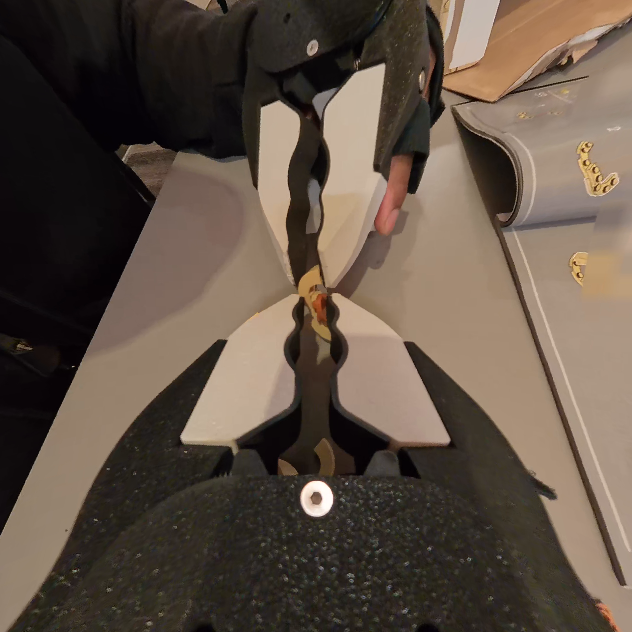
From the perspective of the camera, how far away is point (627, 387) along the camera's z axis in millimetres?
132

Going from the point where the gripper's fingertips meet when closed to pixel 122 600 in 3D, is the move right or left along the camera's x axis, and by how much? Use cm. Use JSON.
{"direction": "left", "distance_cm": 2.8}

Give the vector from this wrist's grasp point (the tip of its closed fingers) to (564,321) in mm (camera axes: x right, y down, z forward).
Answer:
(141, 12, 6)

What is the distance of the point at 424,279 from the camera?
18.1 cm

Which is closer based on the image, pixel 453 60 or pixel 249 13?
pixel 249 13

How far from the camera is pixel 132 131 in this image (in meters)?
0.286

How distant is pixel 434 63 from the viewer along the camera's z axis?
14.5cm

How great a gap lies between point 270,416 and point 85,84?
34.9 cm

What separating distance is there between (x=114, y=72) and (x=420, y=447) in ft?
1.229

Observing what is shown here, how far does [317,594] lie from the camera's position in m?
0.039

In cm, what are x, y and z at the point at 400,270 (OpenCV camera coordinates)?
(5.9, -3.2, 18.7)

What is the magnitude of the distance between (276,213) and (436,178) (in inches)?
6.00

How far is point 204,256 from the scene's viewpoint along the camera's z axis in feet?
0.749

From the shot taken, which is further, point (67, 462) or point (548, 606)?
point (67, 462)

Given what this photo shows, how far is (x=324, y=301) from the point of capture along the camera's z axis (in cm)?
13.6

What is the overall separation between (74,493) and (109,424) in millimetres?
41

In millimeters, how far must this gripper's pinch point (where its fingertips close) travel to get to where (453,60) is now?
286

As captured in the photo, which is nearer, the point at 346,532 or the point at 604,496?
the point at 346,532

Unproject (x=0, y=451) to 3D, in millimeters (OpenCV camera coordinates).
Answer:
(-194, 83, 163)

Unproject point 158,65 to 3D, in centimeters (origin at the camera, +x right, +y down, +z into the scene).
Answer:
(-14.2, -22.5, 23.9)

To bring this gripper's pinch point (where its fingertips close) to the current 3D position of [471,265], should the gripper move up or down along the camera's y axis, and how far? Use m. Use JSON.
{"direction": "up", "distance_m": 0.024}

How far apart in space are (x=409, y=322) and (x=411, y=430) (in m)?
0.113

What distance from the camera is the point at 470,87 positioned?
0.803 ft

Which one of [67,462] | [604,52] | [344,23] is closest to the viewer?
[344,23]

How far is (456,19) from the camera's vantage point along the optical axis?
8.83 inches

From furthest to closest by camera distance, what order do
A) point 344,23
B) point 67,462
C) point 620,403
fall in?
point 67,462, point 620,403, point 344,23

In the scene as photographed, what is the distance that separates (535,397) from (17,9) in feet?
1.430
